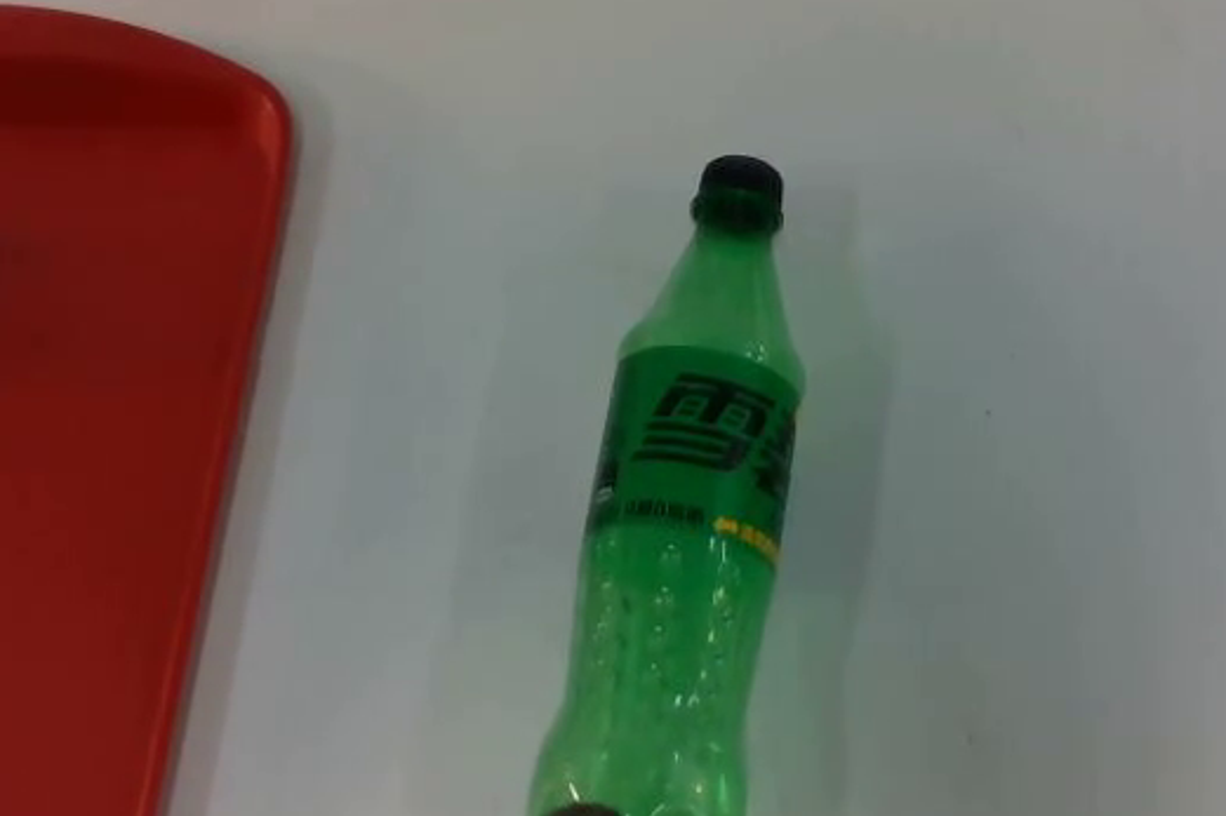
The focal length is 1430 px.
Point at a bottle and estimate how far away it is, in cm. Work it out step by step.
Position in the image: (697, 450)
Endpoints: (591, 502), (778, 540)
Span in pixels = √((778 − 591)² + (540 − 502)²) = 191 px
Physical span ≈ 5.7 cm
Depth = focal length × physical span ÷ span in pixels = 1430 × 5.7 ÷ 191 = 42.7 cm
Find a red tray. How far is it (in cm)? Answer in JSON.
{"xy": [111, 189], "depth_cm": 54.7}
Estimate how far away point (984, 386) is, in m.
0.493
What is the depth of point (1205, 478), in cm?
47.4
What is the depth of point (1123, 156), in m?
0.525
